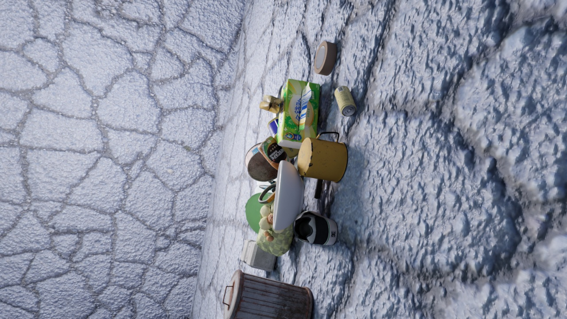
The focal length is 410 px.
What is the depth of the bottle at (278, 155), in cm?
122.8
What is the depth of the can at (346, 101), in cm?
97.6
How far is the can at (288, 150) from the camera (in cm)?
129.9
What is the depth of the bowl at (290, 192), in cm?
102.9
